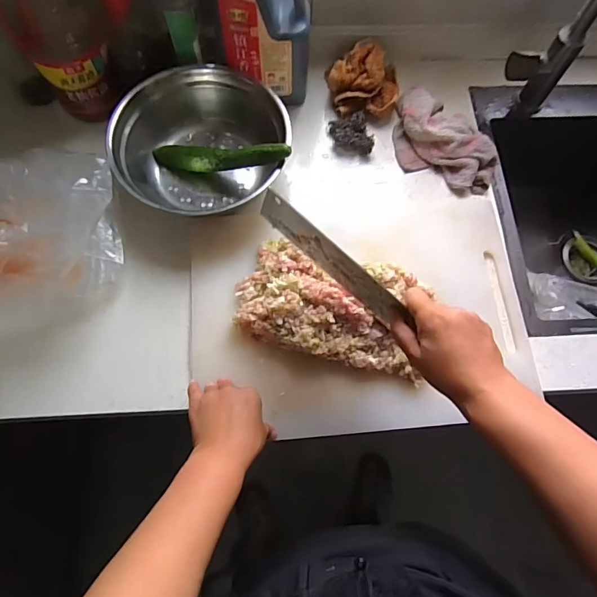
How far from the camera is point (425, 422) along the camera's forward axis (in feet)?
1.821

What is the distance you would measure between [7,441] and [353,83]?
0.867 metres

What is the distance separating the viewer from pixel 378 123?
729 millimetres

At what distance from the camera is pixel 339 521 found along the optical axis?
4.059ft

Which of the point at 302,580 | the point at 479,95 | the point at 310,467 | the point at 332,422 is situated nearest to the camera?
the point at 302,580

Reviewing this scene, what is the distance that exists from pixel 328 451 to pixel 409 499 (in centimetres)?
28.0

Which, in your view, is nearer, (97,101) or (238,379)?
(238,379)

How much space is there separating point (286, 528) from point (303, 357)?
2.783 feet

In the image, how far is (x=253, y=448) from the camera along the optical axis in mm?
440

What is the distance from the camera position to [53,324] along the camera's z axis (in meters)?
0.579

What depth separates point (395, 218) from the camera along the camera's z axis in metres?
0.682

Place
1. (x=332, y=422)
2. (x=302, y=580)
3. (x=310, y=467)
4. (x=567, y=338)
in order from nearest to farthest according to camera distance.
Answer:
(x=302, y=580) < (x=332, y=422) < (x=567, y=338) < (x=310, y=467)

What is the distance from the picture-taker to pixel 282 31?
2.010 feet

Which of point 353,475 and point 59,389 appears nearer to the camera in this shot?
point 59,389

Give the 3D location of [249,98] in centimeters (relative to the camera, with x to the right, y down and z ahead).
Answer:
(-7.0, -28.9, 60.4)

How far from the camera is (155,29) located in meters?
0.633

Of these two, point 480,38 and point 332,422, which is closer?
point 332,422

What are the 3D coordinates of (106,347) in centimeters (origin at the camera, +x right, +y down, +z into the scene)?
(-26.9, 6.8, 58.7)

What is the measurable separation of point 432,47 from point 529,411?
789 mm

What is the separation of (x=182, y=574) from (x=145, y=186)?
52.1cm

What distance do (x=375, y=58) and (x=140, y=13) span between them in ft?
1.204

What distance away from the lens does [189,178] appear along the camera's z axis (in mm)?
696

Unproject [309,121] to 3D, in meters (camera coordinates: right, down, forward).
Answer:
(0.019, -0.310, 0.732)
